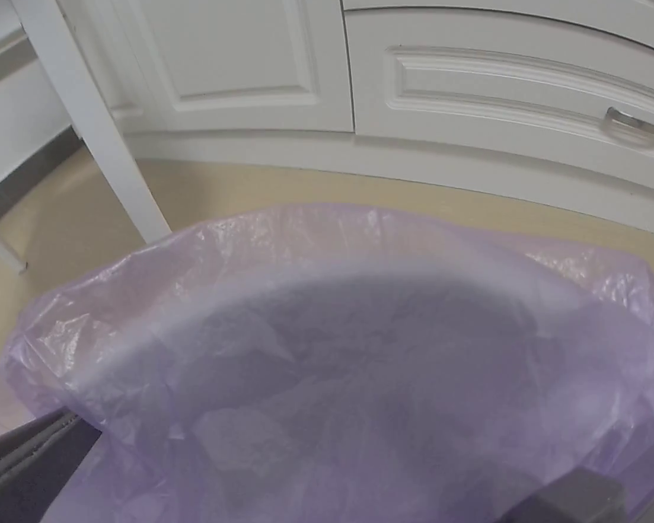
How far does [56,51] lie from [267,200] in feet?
1.314

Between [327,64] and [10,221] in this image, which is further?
[10,221]

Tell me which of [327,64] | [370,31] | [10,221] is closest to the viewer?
[370,31]

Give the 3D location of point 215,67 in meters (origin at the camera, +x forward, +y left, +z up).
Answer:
(0.431, 0.167, 0.322)

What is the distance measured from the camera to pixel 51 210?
576mm

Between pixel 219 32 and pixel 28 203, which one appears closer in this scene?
pixel 219 32

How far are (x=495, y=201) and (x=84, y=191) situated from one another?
89.2 cm

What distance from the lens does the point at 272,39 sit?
14.88 inches

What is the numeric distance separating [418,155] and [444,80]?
124 millimetres

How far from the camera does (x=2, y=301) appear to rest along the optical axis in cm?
38.6

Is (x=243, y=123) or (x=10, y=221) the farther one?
(x=10, y=221)

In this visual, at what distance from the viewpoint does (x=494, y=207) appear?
463 mm

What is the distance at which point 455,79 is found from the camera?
14.30 inches

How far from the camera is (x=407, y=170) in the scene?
49.9 cm

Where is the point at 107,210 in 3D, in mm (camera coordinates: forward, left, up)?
(544, 467, 112)

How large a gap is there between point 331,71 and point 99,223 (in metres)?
0.532

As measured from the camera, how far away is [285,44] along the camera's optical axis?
0.381 metres

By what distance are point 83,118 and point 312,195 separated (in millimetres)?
387

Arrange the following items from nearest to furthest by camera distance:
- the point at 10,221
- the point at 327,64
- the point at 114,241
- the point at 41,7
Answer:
the point at 41,7 < the point at 327,64 < the point at 114,241 < the point at 10,221

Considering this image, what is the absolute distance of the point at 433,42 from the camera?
1.100 feet

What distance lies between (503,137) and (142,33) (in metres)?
0.601

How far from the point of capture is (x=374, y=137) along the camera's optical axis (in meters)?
0.468

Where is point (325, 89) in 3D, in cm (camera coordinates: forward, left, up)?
(42.3, -0.8, 25.1)
